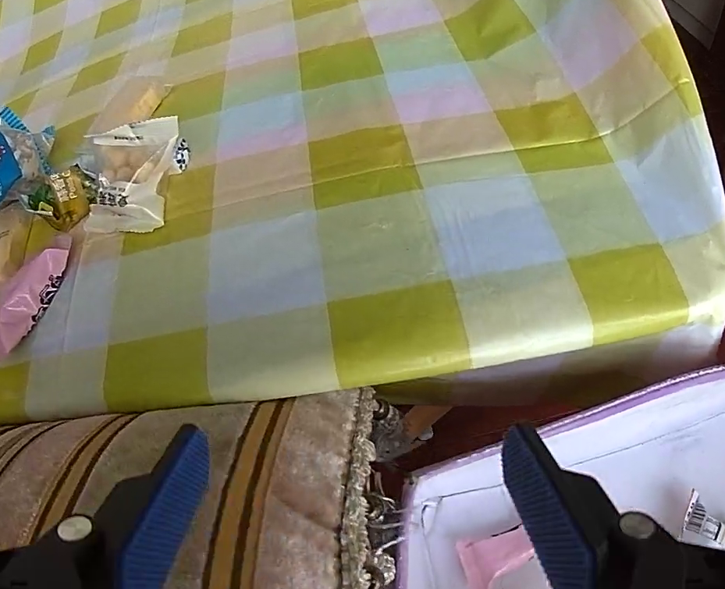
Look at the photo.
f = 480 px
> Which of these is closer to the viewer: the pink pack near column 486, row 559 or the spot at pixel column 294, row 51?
pink pack near column 486, row 559
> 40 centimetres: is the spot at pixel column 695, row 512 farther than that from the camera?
No
